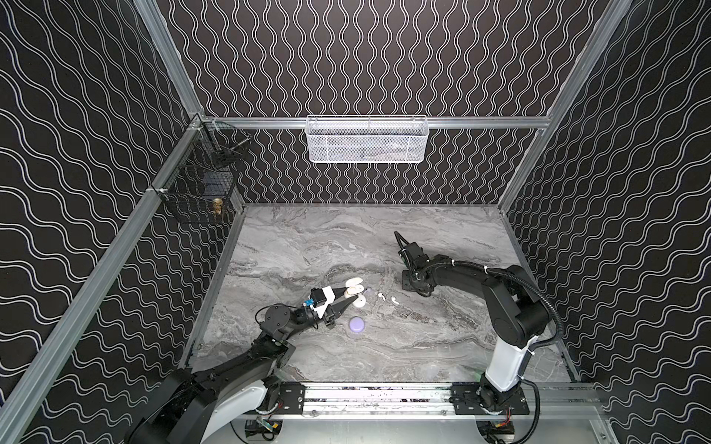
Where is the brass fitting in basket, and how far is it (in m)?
(217, 202), 0.826 m
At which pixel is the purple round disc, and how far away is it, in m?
(356, 324), 0.885 m
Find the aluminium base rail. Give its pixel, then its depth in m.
(381, 397), 0.772 m
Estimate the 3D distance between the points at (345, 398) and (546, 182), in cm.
97.9
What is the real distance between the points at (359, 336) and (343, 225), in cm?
46.5
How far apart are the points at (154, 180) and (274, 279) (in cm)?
47.2
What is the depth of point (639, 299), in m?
0.64
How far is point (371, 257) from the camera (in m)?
1.06
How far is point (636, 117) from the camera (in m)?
0.66
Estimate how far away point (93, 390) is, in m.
0.57
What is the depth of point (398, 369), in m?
0.82
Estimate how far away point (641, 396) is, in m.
0.64
